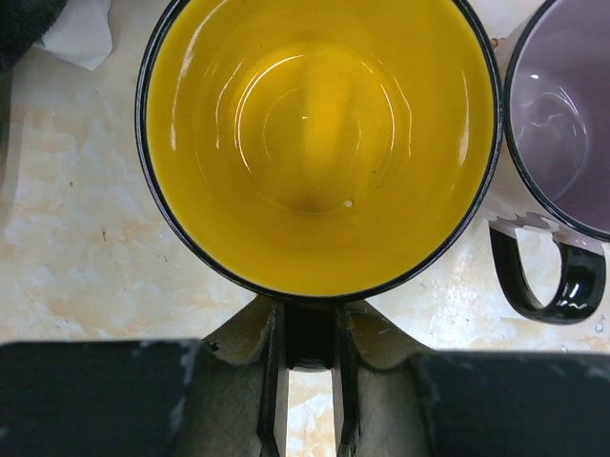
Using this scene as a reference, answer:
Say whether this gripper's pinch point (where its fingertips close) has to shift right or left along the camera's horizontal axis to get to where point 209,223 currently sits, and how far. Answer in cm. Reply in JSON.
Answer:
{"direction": "left", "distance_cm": 2.9}

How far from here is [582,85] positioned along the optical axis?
173mm

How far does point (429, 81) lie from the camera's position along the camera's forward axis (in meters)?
0.111

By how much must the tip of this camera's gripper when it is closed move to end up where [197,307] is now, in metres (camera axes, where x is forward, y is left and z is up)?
(0.065, 0.065, -0.026)

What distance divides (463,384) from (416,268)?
0.209ft

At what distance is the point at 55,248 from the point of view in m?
0.213

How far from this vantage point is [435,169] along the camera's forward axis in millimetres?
111

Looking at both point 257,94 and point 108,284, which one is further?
point 108,284

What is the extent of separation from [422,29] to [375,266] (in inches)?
2.63

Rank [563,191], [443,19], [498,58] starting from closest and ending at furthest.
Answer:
[443,19] → [498,58] → [563,191]

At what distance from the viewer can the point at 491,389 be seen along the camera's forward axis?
3.1cm

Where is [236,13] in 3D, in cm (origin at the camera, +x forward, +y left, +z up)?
(10.1, 2.0, 5.9)

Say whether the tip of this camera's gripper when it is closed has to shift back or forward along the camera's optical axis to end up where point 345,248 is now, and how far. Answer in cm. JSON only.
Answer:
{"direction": "back", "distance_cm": 3.5}

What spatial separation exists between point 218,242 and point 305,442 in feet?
0.562

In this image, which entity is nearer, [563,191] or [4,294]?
[563,191]

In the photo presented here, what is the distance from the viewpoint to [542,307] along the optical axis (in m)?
0.141

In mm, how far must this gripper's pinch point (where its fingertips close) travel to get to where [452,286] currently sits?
102

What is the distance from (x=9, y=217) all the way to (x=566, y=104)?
31.1cm

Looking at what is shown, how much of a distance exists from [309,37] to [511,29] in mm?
144

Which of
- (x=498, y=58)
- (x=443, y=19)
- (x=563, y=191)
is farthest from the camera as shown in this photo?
(x=563, y=191)

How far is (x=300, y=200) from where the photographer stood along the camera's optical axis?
0.137 m

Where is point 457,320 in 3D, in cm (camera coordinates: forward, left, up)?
(21.2, -8.4, -5.2)

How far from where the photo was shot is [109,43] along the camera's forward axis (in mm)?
200

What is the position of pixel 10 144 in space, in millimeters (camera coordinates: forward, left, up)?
(209, 171, 48)

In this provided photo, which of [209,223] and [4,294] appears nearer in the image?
[209,223]

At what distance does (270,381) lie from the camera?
2.57 inches

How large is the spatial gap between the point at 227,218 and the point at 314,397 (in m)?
0.148
